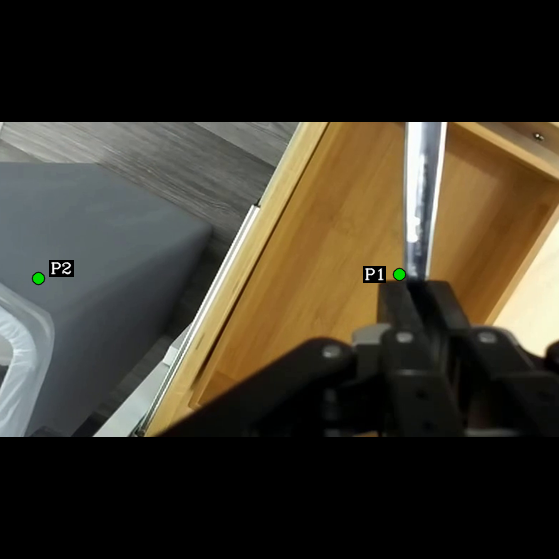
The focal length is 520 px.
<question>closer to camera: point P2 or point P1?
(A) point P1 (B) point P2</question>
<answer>(A) point P1</answer>
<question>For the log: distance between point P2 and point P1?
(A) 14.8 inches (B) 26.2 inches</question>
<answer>(A) 14.8 inches</answer>
